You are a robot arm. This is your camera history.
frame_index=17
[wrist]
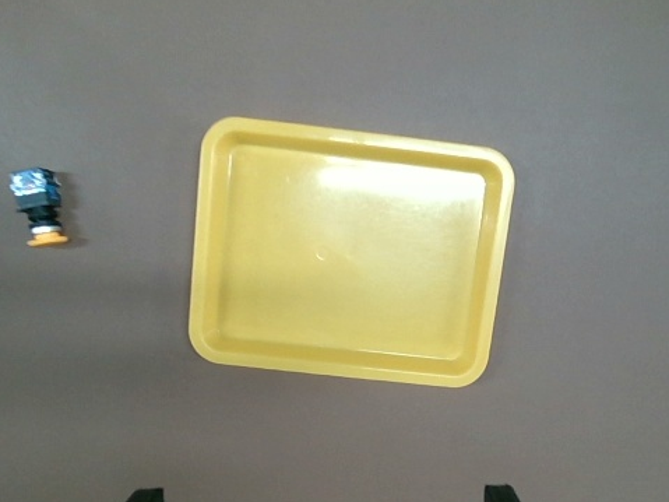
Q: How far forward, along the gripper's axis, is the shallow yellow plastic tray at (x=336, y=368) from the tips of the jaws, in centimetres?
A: 43.6 cm
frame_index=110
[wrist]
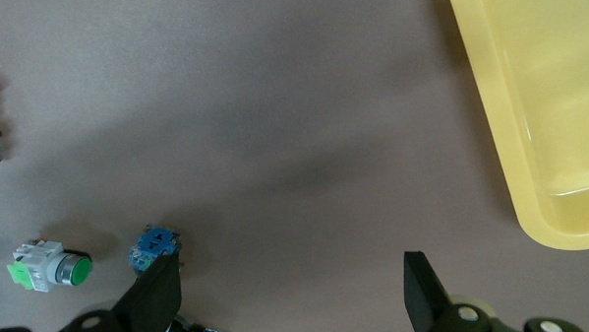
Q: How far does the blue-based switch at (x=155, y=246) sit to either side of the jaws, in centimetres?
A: 12.7 cm left
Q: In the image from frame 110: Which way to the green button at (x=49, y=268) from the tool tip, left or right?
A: Left
